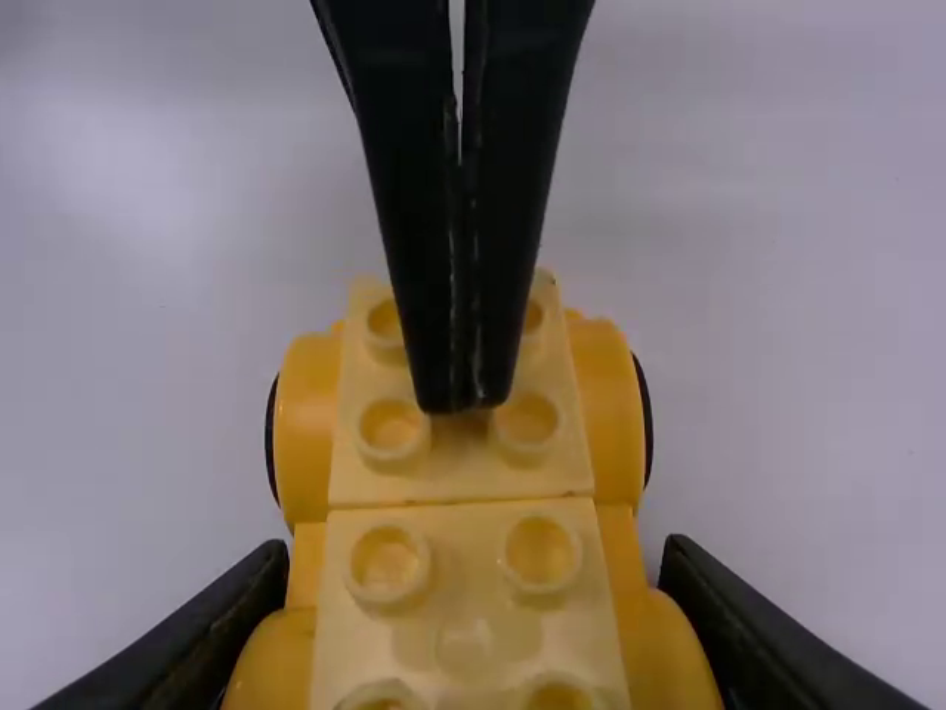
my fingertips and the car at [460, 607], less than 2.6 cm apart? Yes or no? No.
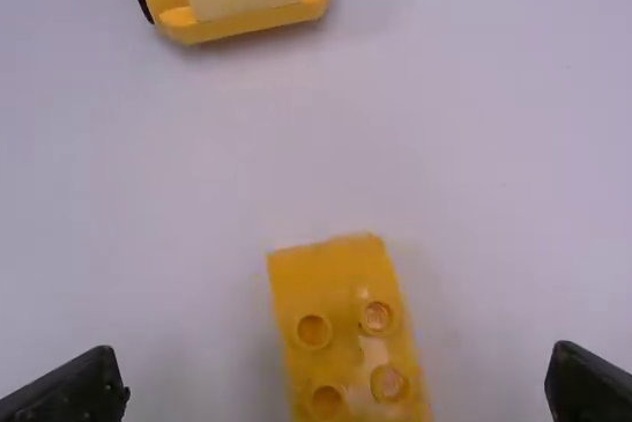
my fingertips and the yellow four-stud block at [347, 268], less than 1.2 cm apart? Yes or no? No.
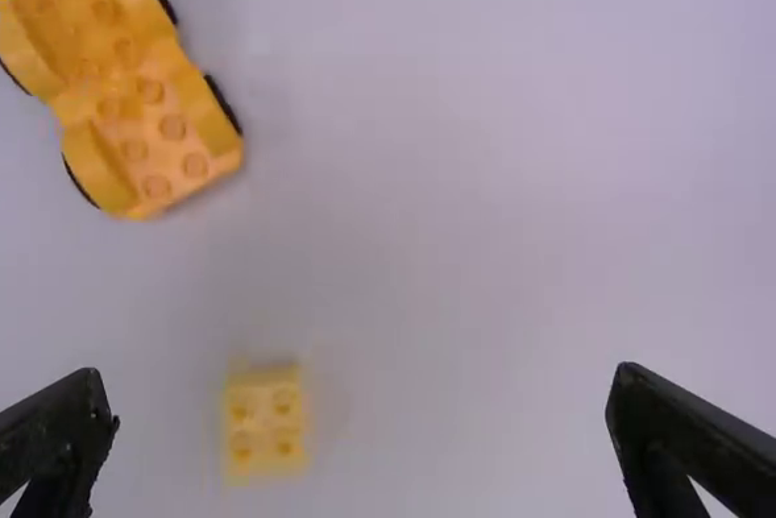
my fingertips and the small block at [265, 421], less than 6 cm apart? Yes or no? No.
